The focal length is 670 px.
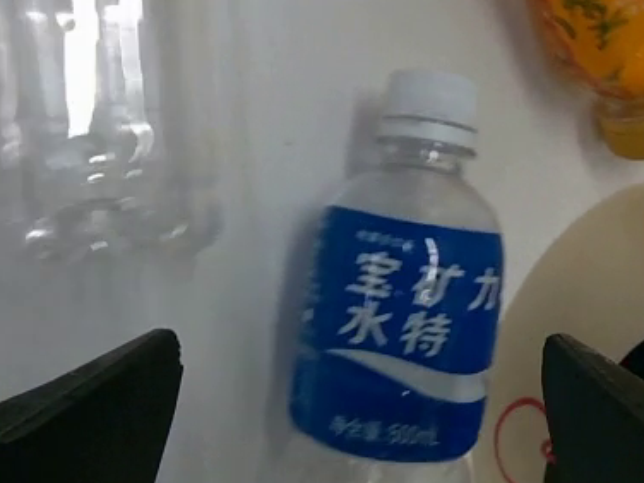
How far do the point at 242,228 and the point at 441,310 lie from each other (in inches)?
3.01

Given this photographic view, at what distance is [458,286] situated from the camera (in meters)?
0.182

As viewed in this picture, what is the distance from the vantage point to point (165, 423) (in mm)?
144

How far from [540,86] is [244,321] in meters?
0.144

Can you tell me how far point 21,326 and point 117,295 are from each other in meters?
0.028

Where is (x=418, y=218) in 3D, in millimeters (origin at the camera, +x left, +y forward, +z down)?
(-27, 184, -6)

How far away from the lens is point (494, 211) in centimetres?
25.8

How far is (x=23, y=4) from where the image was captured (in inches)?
7.71

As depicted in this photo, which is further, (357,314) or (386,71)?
(386,71)

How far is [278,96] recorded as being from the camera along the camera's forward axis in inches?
8.80

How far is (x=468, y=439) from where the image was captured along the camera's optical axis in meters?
0.192

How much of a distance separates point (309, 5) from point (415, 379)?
125 mm

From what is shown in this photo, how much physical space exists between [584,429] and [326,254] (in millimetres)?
100

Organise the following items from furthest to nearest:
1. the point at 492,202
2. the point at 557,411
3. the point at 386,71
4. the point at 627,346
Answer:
the point at 492,202
the point at 386,71
the point at 627,346
the point at 557,411

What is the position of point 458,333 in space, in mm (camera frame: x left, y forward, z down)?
(-38, 183, 25)

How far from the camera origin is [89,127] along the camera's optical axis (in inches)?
8.10

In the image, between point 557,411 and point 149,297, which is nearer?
point 557,411

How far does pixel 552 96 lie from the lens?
259mm

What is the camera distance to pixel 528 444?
0.803ft

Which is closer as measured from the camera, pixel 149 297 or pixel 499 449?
pixel 149 297

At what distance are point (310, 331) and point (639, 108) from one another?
0.147m

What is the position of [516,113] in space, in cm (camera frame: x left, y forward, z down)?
(-7.5, 25.5, -4.9)

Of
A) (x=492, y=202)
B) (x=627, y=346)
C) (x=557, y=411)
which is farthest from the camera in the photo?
(x=492, y=202)
